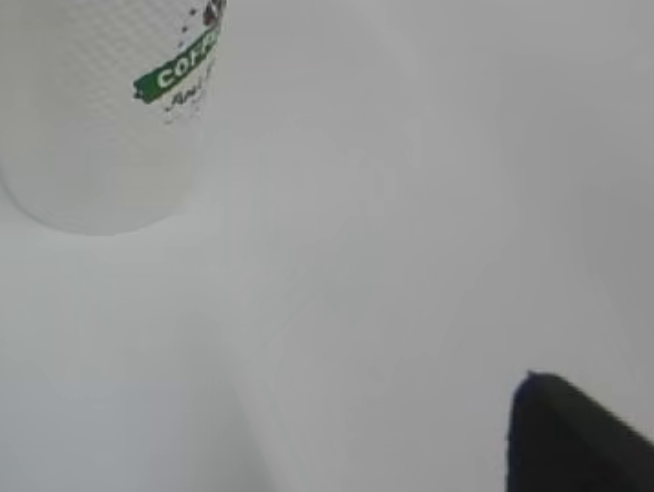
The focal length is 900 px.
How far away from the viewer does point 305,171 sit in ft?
0.953

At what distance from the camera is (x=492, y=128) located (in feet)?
1.049

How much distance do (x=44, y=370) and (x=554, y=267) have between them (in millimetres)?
151

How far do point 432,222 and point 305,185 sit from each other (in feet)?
0.134

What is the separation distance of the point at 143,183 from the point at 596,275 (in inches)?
5.38

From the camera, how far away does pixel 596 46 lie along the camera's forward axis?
1.199ft

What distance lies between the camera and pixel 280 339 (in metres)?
0.243

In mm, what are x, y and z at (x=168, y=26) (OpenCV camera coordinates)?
(-37, -51, 204)

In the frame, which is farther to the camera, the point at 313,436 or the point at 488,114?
the point at 488,114

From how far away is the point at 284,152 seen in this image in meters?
0.294

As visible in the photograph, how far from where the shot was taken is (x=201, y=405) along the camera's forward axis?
0.738 feet

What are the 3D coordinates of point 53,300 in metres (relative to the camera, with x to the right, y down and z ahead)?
(-0.074, 0.015, 0.239)

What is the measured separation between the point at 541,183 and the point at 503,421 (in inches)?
3.78

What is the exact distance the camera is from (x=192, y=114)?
9.54 inches

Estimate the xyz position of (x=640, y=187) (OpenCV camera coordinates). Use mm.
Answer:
(102, -20, 310)

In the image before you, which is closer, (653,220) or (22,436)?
(22,436)

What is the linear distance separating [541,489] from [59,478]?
5.22 inches

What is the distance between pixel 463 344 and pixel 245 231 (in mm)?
70

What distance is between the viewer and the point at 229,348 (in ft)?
0.782

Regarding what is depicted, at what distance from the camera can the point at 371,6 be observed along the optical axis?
363 millimetres
